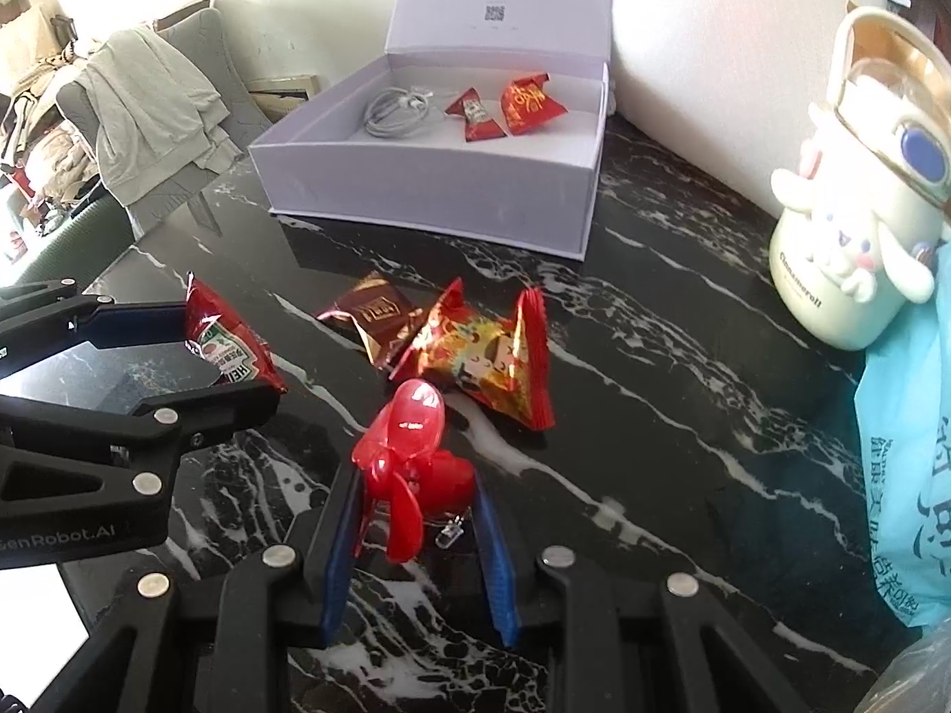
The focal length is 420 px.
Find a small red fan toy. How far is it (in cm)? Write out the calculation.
Location: (423, 482)
Endpoints: (363, 474), (472, 466)
Size in the image = √((472 - 363)² + (474 - 466)²) = 109 px
Physical size ≈ 2.9 cm
Distance from the camera = focal length × physical size / size in the image = 420 × 2.9 / 109 = 11.2 cm
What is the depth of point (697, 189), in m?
0.248
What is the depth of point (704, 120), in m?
0.227
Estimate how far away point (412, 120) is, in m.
0.312
